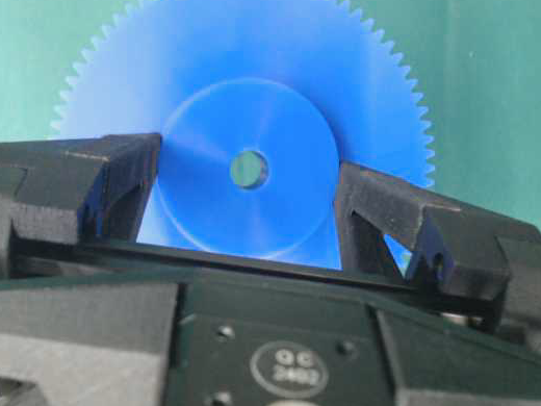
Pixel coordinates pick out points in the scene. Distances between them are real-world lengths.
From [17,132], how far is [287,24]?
148mm

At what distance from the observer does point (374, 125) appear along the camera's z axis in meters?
0.180

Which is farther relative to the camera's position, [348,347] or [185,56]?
[185,56]

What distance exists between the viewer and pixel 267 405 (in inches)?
3.07

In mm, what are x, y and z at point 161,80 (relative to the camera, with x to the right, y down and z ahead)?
(-28, -31, 174)

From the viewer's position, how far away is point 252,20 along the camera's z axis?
0.174 meters

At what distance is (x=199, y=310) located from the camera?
93mm

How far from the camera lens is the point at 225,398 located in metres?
0.079

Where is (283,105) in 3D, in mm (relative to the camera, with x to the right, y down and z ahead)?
(3, -25, 175)

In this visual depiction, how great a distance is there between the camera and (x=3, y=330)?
0.087 m

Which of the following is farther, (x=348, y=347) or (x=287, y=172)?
(x=287, y=172)

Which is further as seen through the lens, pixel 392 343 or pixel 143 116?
pixel 143 116

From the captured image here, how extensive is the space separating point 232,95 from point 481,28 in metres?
0.164

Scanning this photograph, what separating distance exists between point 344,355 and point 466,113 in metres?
0.232

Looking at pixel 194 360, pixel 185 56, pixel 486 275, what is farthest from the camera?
pixel 185 56

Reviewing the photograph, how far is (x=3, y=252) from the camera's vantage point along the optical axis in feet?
0.365

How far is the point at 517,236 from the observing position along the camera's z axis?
131 mm

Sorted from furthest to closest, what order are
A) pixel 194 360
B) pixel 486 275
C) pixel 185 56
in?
pixel 185 56 > pixel 486 275 > pixel 194 360

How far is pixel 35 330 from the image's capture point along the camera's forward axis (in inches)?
3.45

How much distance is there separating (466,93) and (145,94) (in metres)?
0.172

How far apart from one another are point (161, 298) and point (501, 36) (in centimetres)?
24.7

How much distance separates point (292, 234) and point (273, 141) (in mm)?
25

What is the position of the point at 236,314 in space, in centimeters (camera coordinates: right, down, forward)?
(-0.5, 1.6, 9.3)
